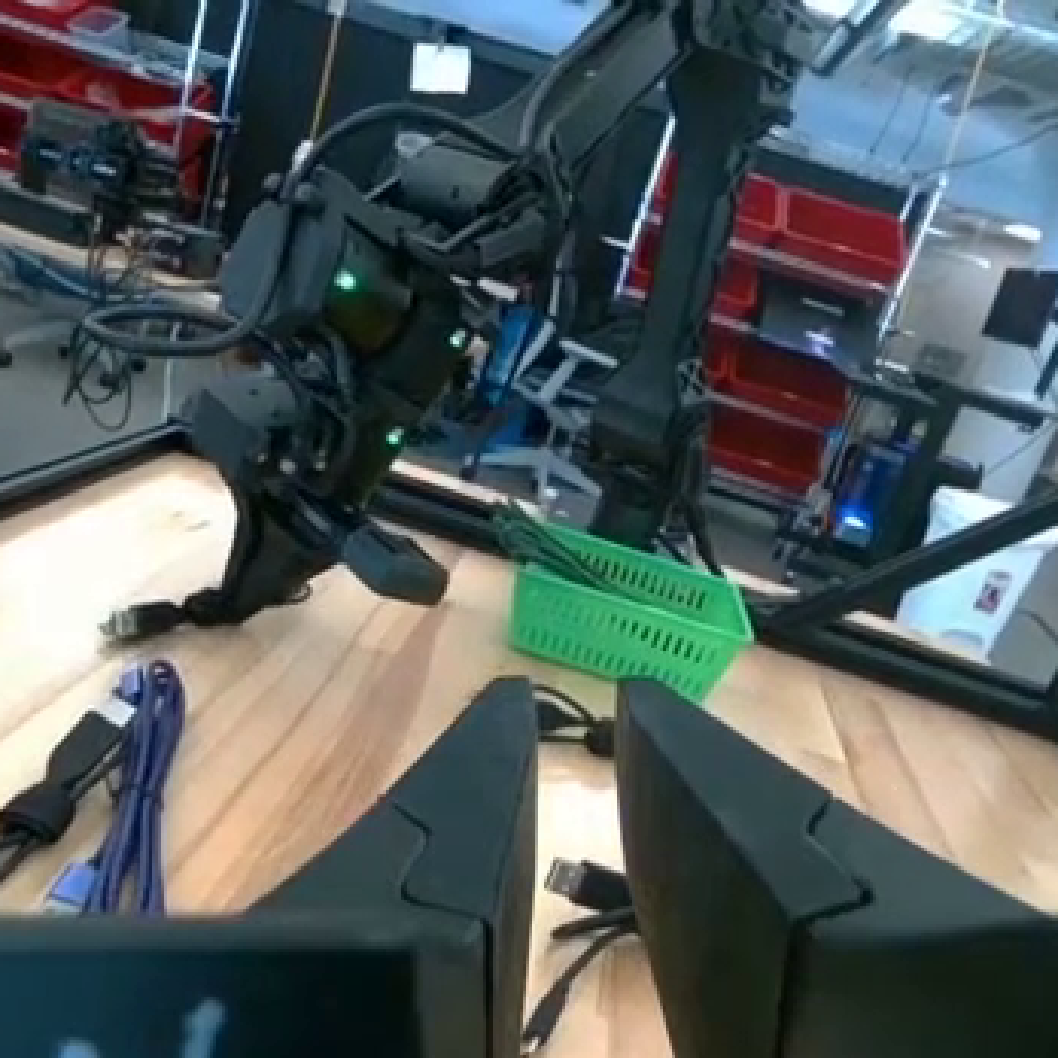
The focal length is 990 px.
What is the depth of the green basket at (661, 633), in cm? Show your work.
Physical size ~ 13.8 cm
Edges: (515, 581), (736, 650)
Size in pixels = sqrt((736 - 515)**2 + (650 - 581)**2) = 232 px
Distance from the camera = focal length * physical size / size in pixels = 990 * 13.8 / 232 = 58.9 cm
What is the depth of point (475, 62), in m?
4.654
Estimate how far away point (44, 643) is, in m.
0.467
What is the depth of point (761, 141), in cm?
63.6
